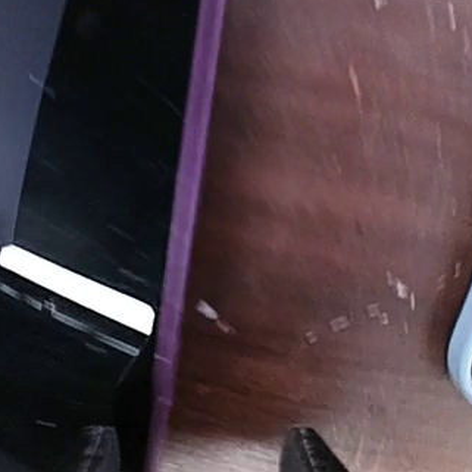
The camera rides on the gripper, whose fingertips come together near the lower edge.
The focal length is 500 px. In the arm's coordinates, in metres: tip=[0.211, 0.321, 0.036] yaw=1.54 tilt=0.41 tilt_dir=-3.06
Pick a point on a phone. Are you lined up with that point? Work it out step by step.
Phone: at (59, 97)
Where the gripper would land: (202, 405)
Gap right in the picture ≈ -0.032 m
Gap up in the picture ≈ 0.076 m
Picture right, in the arm's axes = (cos(yaw), sin(yaw)) = (cos(1.54), sin(1.54)) = (0.031, 1.000)
Picture up, in the arm's axes = (-sin(yaw), cos(yaw)) = (-1.000, 0.031)
Move = gap right · picture right + gap up · picture up = -0.032 · (0.031, 1.000) + 0.076 · (-1.000, 0.031) = (-0.077, -0.030) m
New position = tip + move = (0.211, 0.321) + (-0.077, -0.030) = (0.134, 0.291) m
Length of the move = √((-0.077)² + (-0.030)²) = 0.083 m
Lined up (within 0.02 m)? 0.083 ≥ 0.02, so no
